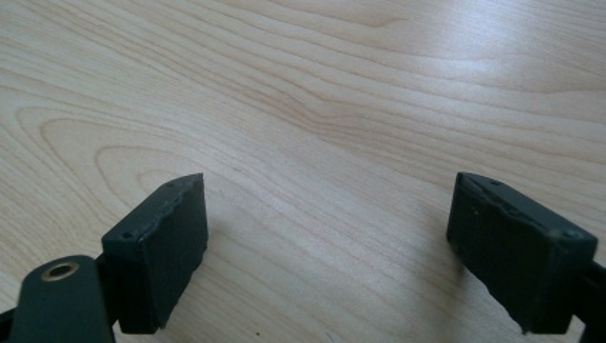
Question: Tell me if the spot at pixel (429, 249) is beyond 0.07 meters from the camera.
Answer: yes

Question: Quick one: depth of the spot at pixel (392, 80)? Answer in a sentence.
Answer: The estimated depth of the spot at pixel (392, 80) from the camera is 13.7 centimeters.

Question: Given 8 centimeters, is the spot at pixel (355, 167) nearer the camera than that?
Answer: no

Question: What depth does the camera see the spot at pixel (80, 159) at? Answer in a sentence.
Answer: The camera is separated from the spot at pixel (80, 159) by 12.0 centimeters.

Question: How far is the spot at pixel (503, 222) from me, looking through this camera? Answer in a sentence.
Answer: The range from the camera to the spot at pixel (503, 222) is 6.8 centimeters.

